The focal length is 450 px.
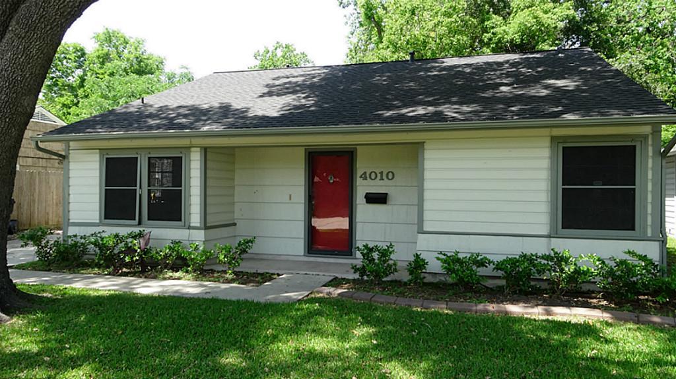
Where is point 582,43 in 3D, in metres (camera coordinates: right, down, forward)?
(9.76, -5.82, 18.14)

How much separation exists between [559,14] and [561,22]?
852 millimetres

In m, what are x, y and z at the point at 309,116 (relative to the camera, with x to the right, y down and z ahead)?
(-0.44, -1.13, 6.98)

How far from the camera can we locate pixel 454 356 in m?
3.41

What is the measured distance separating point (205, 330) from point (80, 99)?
3533cm

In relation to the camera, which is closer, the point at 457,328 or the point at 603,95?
the point at 457,328

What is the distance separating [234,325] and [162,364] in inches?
36.3

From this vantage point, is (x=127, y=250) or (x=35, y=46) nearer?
(x=35, y=46)

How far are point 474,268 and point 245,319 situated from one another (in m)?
3.22

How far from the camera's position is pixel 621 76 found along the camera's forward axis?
6664 millimetres

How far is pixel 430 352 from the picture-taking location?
3.48 metres

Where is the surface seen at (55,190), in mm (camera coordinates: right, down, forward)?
(-8033, 19, 12938)

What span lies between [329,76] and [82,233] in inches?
219

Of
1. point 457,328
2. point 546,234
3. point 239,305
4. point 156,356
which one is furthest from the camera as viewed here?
point 546,234

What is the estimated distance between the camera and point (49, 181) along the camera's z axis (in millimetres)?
12766

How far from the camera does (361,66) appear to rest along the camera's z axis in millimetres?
9984

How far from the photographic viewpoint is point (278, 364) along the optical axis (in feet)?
10.8

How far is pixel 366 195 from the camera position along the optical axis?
752cm

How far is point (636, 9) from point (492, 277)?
13.4 metres

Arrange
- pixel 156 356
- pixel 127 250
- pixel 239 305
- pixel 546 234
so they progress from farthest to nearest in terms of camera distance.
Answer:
pixel 127 250 > pixel 546 234 > pixel 239 305 > pixel 156 356

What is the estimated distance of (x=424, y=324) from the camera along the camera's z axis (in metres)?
4.16

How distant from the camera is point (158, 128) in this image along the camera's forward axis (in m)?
7.26

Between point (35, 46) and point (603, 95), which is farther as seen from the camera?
point (603, 95)
